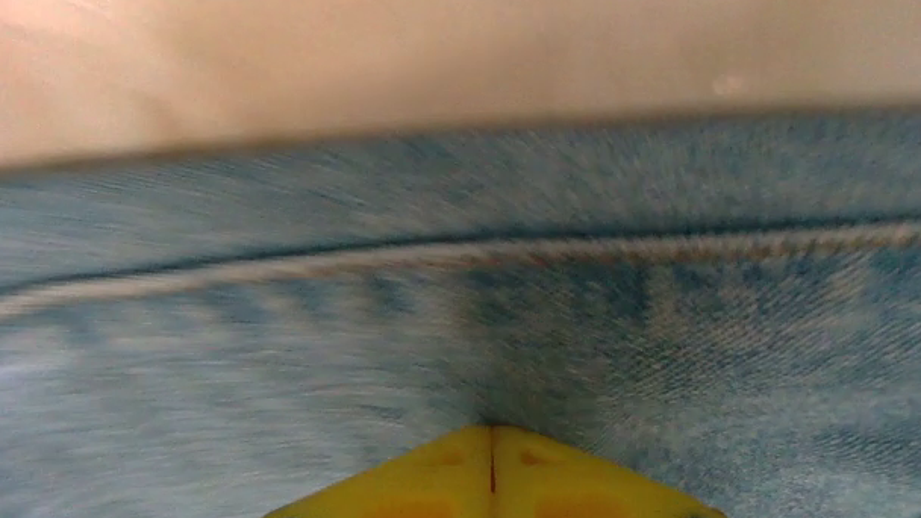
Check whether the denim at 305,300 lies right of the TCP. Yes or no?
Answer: no
